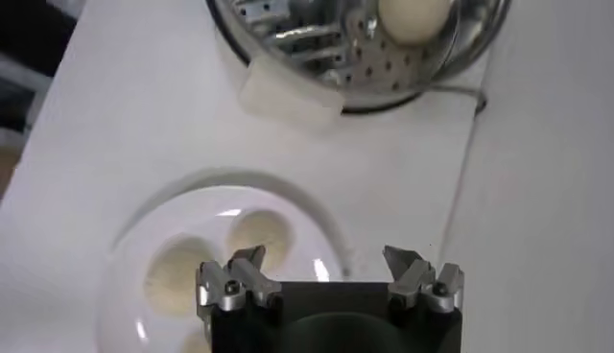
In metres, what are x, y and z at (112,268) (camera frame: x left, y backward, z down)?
(0.242, -0.381, 0.110)

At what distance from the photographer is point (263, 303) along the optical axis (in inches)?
5.69

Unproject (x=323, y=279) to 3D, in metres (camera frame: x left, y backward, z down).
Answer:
(-0.018, -0.430, 0.139)

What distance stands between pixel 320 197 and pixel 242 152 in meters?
0.124

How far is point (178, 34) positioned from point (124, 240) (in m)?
0.276

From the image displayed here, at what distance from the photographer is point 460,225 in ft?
1.583

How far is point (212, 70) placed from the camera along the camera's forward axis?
1.381 feet

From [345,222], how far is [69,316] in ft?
1.180

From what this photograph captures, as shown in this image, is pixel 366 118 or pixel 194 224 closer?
pixel 194 224

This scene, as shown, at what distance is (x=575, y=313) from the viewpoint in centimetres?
30.7

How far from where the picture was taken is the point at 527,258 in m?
0.369

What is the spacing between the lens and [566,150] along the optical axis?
14.20 inches

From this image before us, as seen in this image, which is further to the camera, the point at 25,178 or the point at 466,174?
the point at 466,174

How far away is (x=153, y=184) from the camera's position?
0.398 meters

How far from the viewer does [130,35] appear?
40.4cm

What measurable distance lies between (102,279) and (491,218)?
516 mm

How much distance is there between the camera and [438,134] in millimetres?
485

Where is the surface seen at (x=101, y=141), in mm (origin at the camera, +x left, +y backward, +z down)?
(262, -390, -45)

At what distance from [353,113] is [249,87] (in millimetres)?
151

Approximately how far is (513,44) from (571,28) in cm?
7.4
